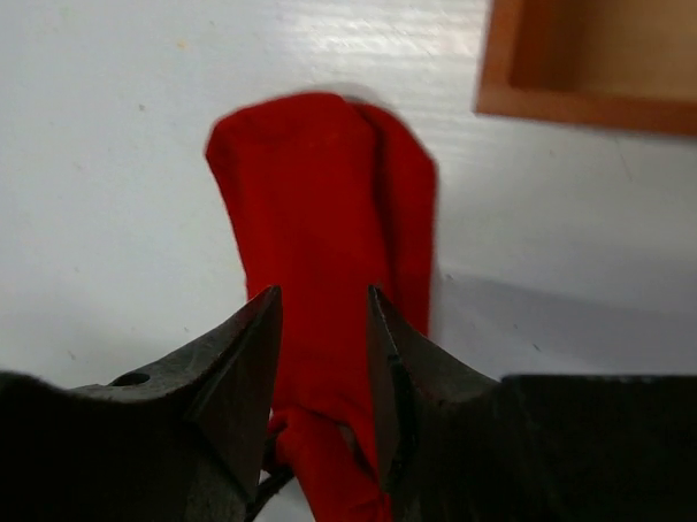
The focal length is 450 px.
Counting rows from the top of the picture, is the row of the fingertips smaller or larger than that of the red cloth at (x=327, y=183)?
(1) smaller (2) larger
(2)

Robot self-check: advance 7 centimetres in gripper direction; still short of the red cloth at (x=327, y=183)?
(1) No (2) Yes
(1)

